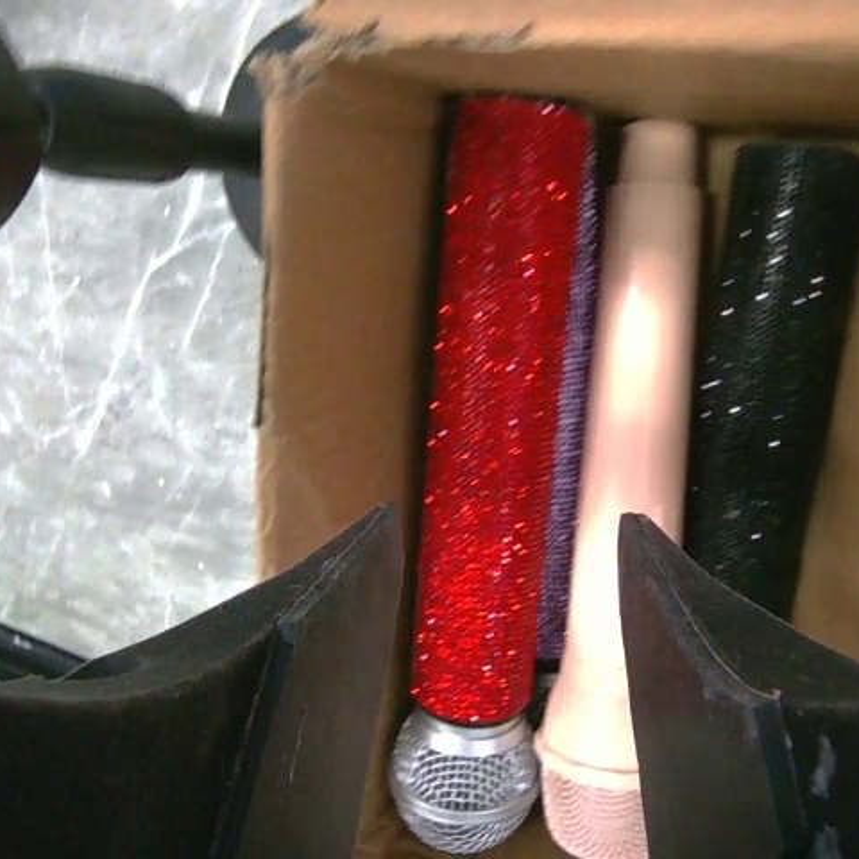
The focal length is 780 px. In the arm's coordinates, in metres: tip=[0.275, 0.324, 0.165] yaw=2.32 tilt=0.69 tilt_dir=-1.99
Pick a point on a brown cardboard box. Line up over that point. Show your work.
Brown cardboard box: at (847, 70)
Where the gripper would land: (621, 408)
Offset right in the picture ~ 0.056 m
Offset up in the picture ~ 0.085 m
Picture right, in the arm's axes = (cos(yaw), sin(yaw)) = (cos(2.32), sin(2.32)) = (-0.681, 0.732)
Picture up, in the arm's axes = (-sin(yaw), cos(yaw)) = (-0.732, -0.681)
Move = offset right * picture right + offset up * picture up = 0.056 * (-0.681, 0.732) + 0.085 * (-0.732, -0.681) = (-0.100, -0.017) m
Goal = tip + move = (0.275, 0.324) + (-0.100, -0.017) = (0.175, 0.307) m
Distance to move = sqrt((-0.100)**2 + (-0.017)**2) = 0.101 m
Already lined up (within 0.02 m)? 0.101 >= 0.02, so no
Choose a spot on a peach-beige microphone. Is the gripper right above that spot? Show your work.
Peach-beige microphone: at (652, 231)
Where the gripper would land: (621, 408)
Offset right in the picture ~ 0.004 m
Offset up in the picture ~ 0.055 m
Picture right, in the arm's axes = (cos(yaw), sin(yaw)) = (cos(2.32), sin(2.32)) = (-0.681, 0.732)
Picture up, in the arm's axes = (-sin(yaw), cos(yaw)) = (-0.732, -0.681)
Move = offset right * picture right + offset up * picture up = 0.004 * (-0.681, 0.732) + 0.055 * (-0.732, -0.681) = (-0.043, -0.035) m
Goal = tip + move = (0.275, 0.324) + (-0.043, -0.035) = (0.232, 0.289) m
Distance to move = sqrt((-0.043)**2 + (-0.035)**2) = 0.055 m
Lined up (within 0.02 m)? 0.055 >= 0.02, so no
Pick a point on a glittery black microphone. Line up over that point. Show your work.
Glittery black microphone: at (772, 314)
Where the gripper would land: (621, 408)
Offset right in the picture ~ 0.043 m
Offset up in the picture ~ 0.030 m
Picture right, in the arm's axes = (cos(yaw), sin(yaw)) = (cos(2.32), sin(2.32)) = (-0.681, 0.732)
Picture up, in the arm's axes = (-sin(yaw), cos(yaw)) = (-0.732, -0.681)
Move = offset right * picture right + offset up * picture up = 0.043 * (-0.681, 0.732) + 0.030 * (-0.732, -0.681) = (-0.051, 0.011) m
Goal = tip + move = (0.275, 0.324) + (-0.051, 0.011) = (0.224, 0.335) m
Distance to move = sqrt((-0.051)**2 + 0.011**2) = 0.052 m
Already lined up (within 0.02 m)? 0.052 >= 0.02, so no
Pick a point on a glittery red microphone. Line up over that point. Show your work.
Glittery red microphone: at (519, 147)
Where the gripper would land: (621, 408)
Offset right in the picture ~ -0.027 m
Offset up in the picture ~ 0.077 m
Picture right, in the arm's axes = (cos(yaw), sin(yaw)) = (cos(2.32), sin(2.32)) = (-0.681, 0.732)
Picture up, in the arm's axes = (-sin(yaw), cos(yaw)) = (-0.732, -0.681)
Move = offset right * picture right + offset up * picture up = -0.027 * (-0.681, 0.732) + 0.077 * (-0.732, -0.681) = (-0.038, -0.072) m
Goal = tip + move = (0.275, 0.324) + (-0.038, -0.072) = (0.237, 0.252) m
Distance to move = sqrt((-0.038)**2 + (-0.072)**2) = 0.081 m
Already lined up (within 0.02 m)? 0.081 >= 0.02, so no
